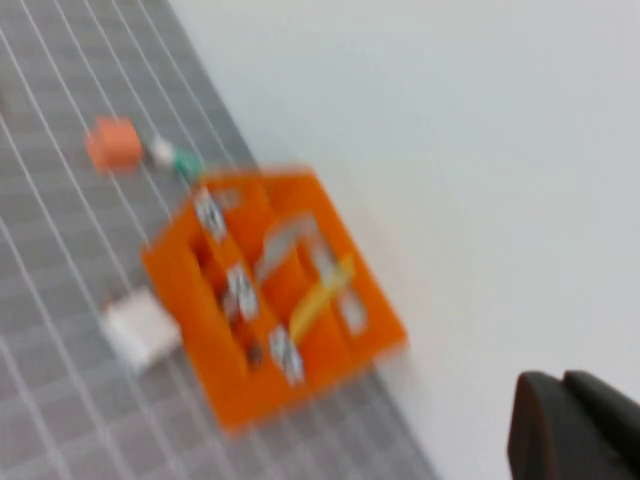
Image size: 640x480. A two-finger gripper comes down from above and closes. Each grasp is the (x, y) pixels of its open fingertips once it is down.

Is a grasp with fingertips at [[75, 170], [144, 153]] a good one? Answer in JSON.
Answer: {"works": true}

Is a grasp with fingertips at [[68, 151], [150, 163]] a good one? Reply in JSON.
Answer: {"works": true}

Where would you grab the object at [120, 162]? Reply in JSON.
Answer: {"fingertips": [[68, 148], [150, 162]]}

